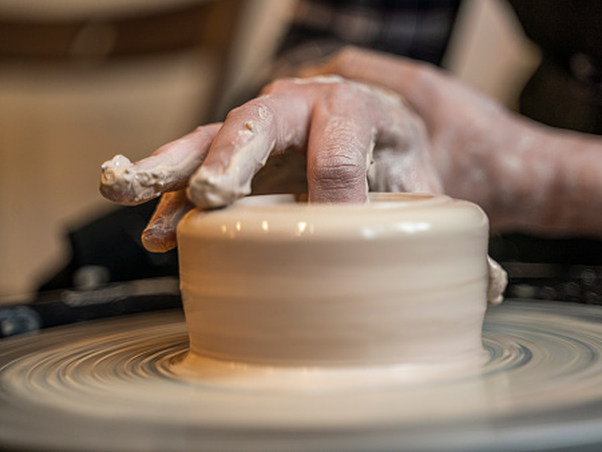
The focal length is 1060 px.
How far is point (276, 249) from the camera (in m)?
0.383
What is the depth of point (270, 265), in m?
0.384
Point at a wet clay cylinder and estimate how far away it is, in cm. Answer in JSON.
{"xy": [336, 282], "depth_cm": 38.3}
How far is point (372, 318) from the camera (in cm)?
38.4
